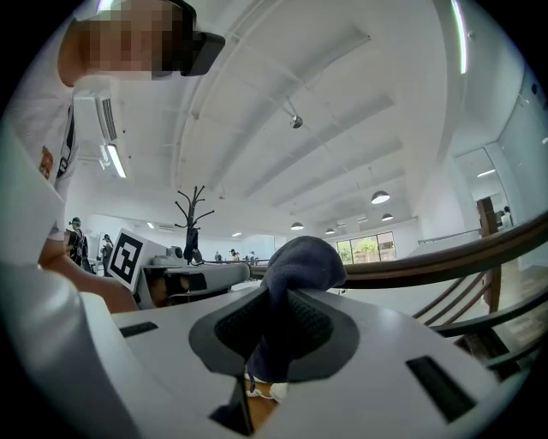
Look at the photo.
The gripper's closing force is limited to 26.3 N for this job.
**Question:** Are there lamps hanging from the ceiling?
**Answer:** Yes, several lamps hang from the ceiling.

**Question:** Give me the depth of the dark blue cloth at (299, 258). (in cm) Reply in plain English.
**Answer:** The depth of the dark blue cloth at (299, 258) is 11 centimetres.

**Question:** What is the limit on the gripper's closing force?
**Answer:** The gripper's closing force is limited to 26.3 N.

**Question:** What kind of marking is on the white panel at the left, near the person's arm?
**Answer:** A black-and-white square marker pattern

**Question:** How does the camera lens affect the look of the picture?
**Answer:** Fisheye distortion with dark corners

